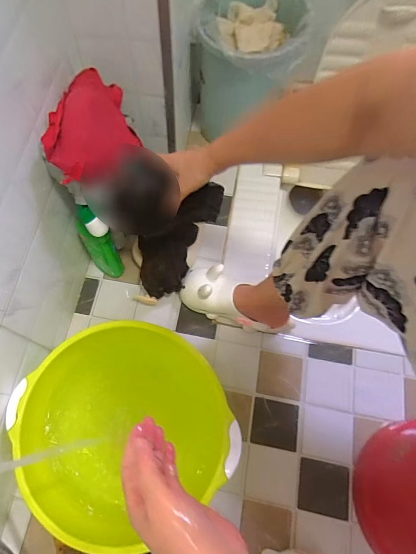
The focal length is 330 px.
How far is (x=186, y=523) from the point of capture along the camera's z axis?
22.6 centimetres

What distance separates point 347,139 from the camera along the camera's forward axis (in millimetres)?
361

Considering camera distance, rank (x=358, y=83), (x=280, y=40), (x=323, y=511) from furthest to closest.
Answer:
1. (x=280, y=40)
2. (x=323, y=511)
3. (x=358, y=83)

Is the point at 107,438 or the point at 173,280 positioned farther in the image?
the point at 173,280

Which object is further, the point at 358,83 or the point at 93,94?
the point at 93,94

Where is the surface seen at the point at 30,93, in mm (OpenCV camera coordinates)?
(-272, -272, 498)

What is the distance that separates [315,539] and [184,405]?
38.4 cm

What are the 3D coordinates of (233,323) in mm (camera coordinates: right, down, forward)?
(52, 115, 767)

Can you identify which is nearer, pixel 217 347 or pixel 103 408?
pixel 103 408

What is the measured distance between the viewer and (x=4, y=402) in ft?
1.674

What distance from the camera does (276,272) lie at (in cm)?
62.8

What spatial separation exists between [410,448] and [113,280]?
2.225 feet

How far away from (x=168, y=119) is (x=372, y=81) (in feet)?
1.683

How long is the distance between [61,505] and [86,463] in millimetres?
75

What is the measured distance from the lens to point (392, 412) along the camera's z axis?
27.79 inches

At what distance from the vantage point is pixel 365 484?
62.8 centimetres

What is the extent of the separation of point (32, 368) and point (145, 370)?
0.709ft

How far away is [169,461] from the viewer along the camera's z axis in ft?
1.074

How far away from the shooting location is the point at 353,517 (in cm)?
61.7

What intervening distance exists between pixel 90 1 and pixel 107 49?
0.071 meters

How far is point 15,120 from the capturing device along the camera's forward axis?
0.471m

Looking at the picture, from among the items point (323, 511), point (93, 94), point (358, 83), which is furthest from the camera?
point (323, 511)

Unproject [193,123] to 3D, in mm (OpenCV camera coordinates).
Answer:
(-53, -433, 1009)
